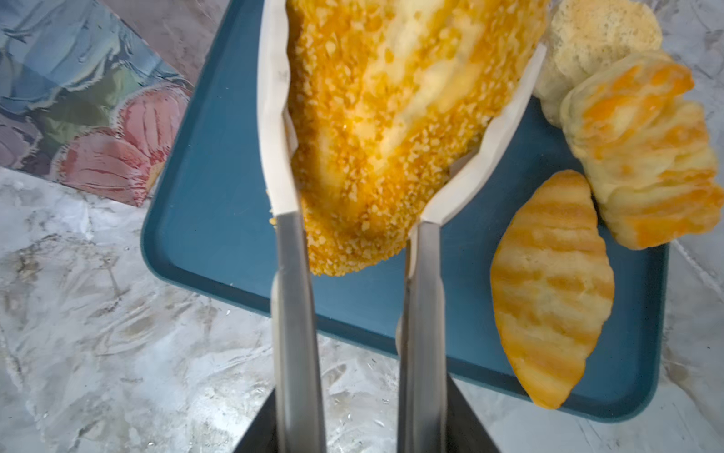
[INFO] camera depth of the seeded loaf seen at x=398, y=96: 9 cm
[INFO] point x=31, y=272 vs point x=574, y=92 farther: point x=31, y=272
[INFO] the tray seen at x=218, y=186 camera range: 26 cm
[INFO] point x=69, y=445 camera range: 24 cm
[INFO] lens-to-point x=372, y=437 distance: 22 cm
